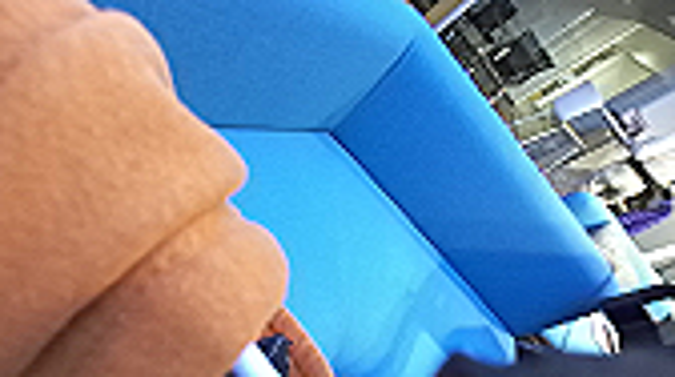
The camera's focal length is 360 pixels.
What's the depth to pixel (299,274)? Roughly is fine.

0.64 m

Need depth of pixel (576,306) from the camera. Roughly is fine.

1.02 m

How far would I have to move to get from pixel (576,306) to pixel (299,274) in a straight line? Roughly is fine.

0.87 m

